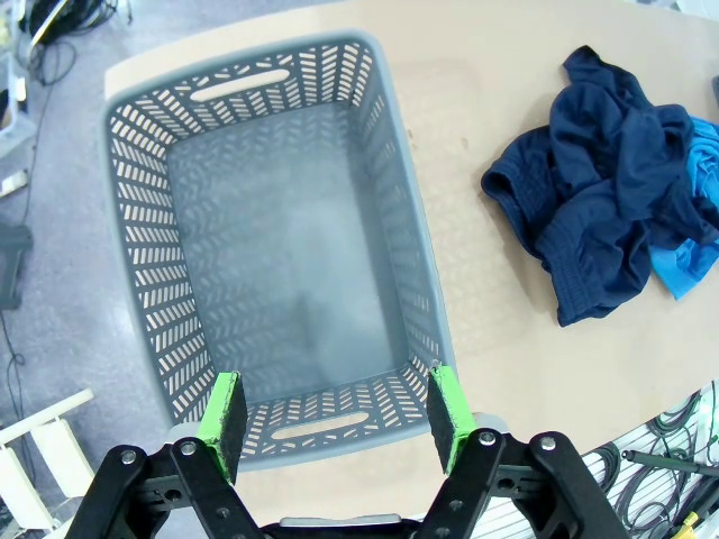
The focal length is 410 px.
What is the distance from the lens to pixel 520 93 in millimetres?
399

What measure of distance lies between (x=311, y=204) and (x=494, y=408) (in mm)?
296

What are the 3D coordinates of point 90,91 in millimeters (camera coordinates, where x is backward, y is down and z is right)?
(-1163, -660, -991)

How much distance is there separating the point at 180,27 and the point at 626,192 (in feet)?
4.788

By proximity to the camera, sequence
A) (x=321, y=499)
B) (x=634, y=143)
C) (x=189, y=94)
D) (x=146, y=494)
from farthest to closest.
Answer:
(x=321, y=499) > (x=634, y=143) > (x=189, y=94) > (x=146, y=494)

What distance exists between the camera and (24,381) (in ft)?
3.980

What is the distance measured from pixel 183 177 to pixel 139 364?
1115 millimetres

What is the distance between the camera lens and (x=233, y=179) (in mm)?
380

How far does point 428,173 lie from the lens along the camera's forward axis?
1.305 ft

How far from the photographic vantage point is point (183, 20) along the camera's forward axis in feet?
3.830

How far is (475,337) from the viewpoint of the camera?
0.413 metres

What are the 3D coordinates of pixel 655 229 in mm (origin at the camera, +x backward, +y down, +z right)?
(-365, -45, 329)

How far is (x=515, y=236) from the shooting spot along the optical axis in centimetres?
40.9

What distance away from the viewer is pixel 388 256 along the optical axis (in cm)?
39.5

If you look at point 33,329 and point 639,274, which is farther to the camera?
point 33,329

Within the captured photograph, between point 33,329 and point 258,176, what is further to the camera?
point 33,329

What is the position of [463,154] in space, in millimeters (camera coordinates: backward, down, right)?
(-399, -120, 108)

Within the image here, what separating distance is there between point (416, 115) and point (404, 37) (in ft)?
0.302

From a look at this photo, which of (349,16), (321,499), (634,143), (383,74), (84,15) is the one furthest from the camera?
(84,15)

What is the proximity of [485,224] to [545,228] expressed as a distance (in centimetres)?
6.6

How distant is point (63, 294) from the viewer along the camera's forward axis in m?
1.205

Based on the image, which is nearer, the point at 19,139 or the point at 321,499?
the point at 321,499

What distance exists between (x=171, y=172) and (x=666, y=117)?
1.810ft
